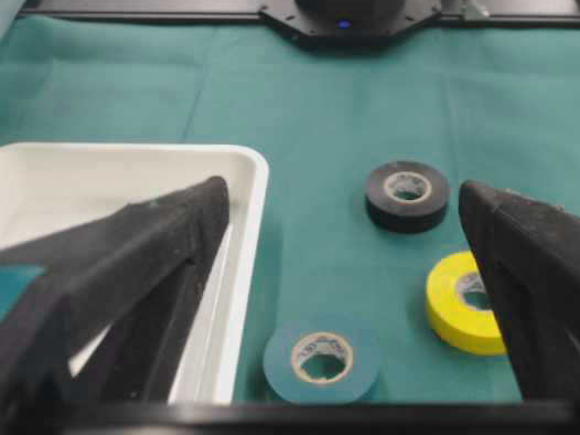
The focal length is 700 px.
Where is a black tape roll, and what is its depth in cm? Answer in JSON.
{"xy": [405, 192], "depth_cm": 57.1}
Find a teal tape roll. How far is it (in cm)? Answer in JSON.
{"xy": [336, 336], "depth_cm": 44.7}
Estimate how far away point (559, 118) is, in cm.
65.9
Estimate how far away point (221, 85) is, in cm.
69.7
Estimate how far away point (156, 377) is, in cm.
12.5
